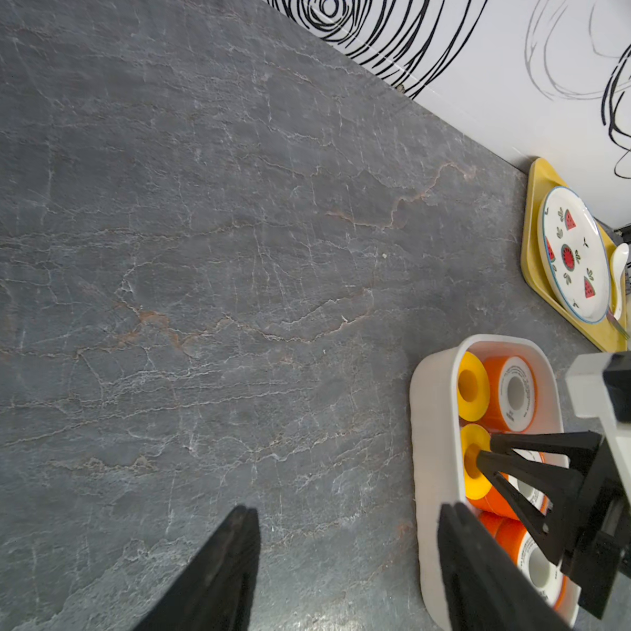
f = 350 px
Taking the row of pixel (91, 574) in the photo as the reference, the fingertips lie above it.
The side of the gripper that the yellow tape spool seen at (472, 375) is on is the right.
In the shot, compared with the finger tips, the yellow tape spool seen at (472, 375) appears higher.
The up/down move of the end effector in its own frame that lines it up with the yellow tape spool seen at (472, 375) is 103 mm down.
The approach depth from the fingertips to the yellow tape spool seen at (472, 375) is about 207 mm.
